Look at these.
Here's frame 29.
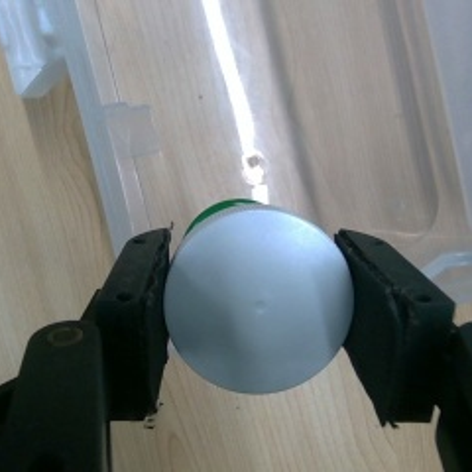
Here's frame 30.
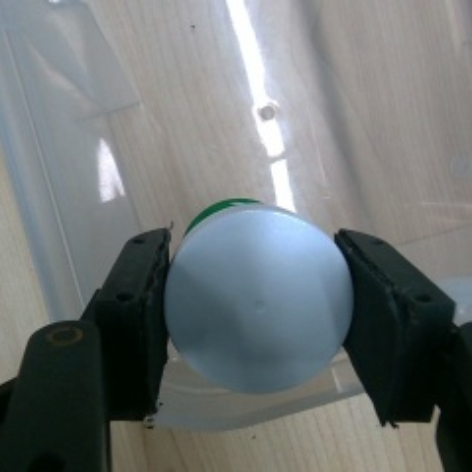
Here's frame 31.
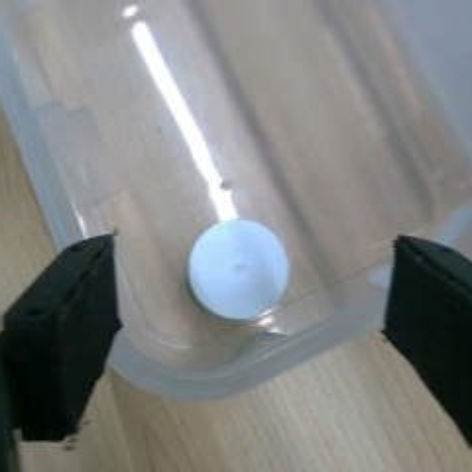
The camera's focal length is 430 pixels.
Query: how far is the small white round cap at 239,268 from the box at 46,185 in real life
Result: 10.1 cm.
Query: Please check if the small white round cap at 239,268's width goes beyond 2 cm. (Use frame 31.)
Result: Yes.
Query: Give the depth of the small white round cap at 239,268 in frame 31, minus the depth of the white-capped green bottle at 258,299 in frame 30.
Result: 11.2 cm.
